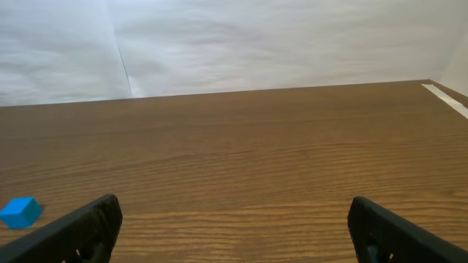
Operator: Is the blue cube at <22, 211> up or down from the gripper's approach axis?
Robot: down
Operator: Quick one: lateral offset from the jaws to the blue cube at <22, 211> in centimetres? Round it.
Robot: left by 26 centimeters
